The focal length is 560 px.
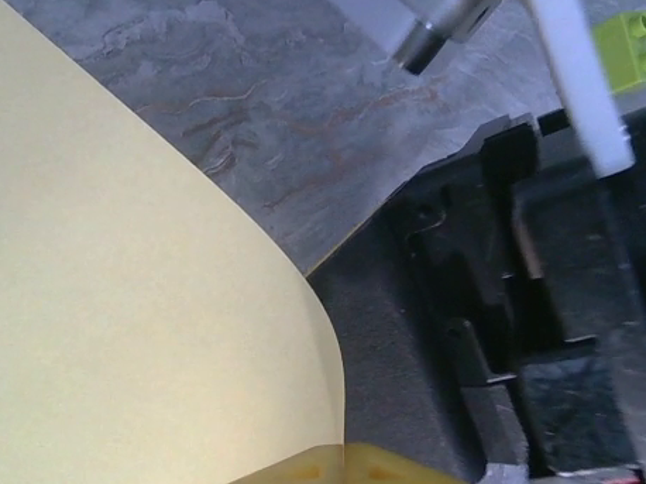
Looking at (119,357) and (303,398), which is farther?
(303,398)

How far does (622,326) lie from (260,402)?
0.366ft

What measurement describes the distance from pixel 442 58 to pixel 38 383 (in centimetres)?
17.4

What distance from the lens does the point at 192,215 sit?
0.160 m

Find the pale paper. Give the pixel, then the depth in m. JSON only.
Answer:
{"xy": [72, 295], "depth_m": 0.141}

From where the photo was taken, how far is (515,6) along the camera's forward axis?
0.239 metres

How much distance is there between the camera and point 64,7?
0.153 metres

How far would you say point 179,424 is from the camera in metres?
0.147

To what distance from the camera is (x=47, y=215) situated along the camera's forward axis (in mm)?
142

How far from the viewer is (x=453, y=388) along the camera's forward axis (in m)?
0.110

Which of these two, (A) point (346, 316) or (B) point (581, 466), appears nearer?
(B) point (581, 466)

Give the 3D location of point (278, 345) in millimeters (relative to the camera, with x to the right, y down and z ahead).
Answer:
(-13, 31, 164)

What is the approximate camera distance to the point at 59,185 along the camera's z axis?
0.144m

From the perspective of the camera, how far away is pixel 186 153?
16.3 cm

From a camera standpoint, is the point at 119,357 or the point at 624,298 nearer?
the point at 624,298

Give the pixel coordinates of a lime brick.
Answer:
(638, 43)

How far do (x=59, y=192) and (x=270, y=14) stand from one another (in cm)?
8.8

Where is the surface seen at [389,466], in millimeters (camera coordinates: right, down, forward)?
(10, 33, 79)
